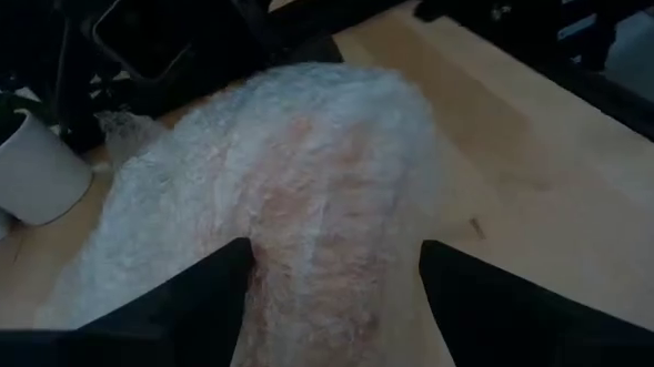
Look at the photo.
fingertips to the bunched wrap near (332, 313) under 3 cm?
yes
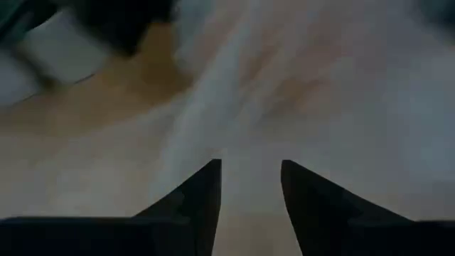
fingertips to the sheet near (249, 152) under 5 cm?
no
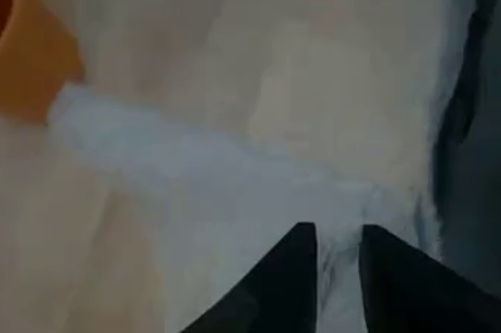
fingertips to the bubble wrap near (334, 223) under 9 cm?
no
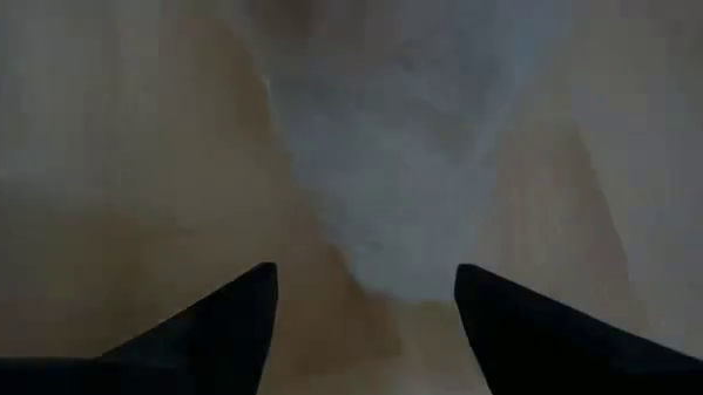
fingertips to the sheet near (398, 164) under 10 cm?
yes
